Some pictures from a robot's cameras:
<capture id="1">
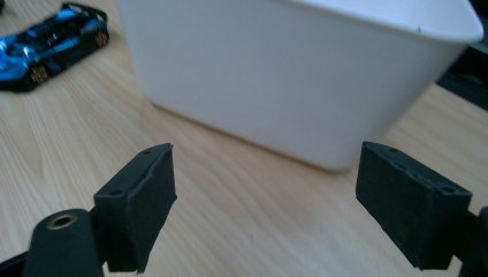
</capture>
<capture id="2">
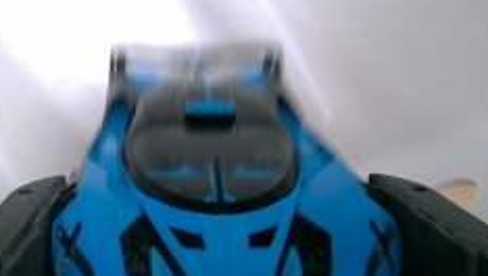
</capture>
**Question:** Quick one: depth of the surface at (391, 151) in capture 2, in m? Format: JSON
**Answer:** {"result_m": 0.26}

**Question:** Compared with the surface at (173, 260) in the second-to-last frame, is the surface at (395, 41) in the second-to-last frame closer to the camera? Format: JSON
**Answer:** {"result": true}

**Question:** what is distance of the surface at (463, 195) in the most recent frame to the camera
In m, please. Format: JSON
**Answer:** {"result_m": 0.27}

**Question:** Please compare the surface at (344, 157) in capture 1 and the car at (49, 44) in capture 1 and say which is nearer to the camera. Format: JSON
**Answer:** {"result": "surface at (344, 157) in capture 1"}

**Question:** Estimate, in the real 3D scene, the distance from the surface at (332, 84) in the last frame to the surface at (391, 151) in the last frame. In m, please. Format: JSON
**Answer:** {"result_m": 0.05}

